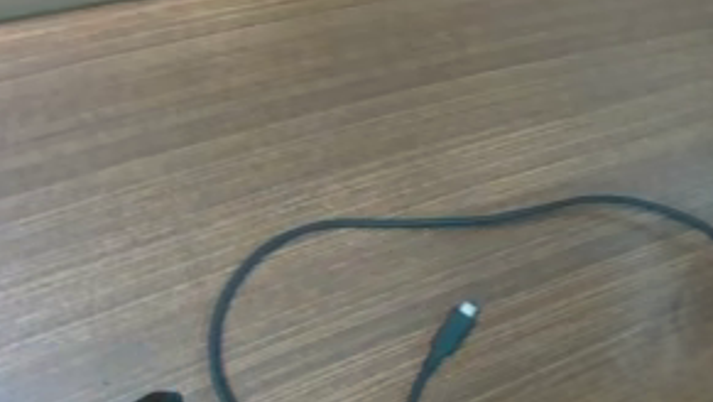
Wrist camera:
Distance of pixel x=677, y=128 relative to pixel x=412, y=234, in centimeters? 18.9
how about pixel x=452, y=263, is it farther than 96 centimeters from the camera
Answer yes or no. no
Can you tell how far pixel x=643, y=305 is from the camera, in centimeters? 43.1
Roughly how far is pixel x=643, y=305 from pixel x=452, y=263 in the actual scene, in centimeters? 11.1
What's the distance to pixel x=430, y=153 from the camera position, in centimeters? 45.7
